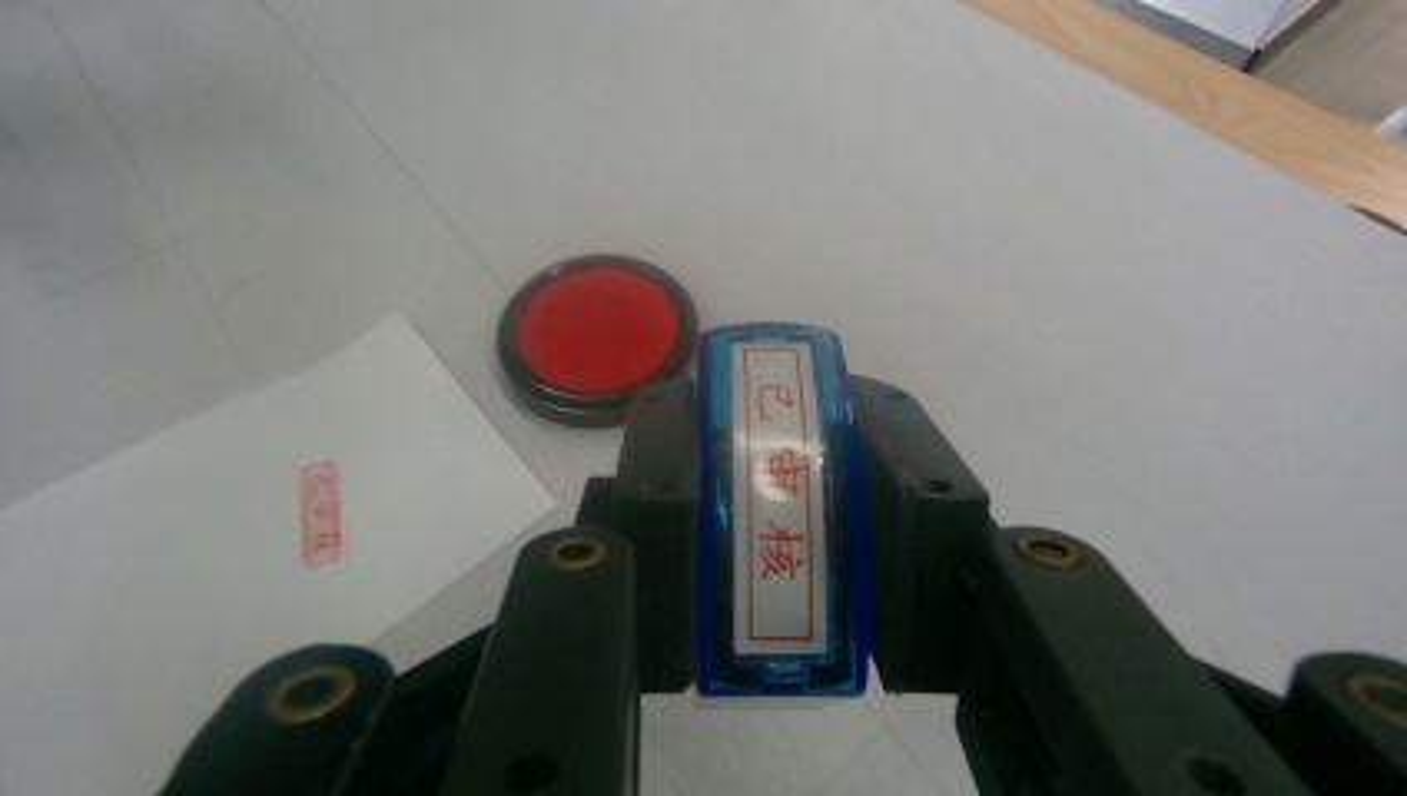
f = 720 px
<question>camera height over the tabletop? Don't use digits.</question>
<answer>Two hundred five millimetres</answer>
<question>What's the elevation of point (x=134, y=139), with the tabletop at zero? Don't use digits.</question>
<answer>Zero millimetres</answer>
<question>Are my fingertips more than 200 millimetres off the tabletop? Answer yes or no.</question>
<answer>No</answer>
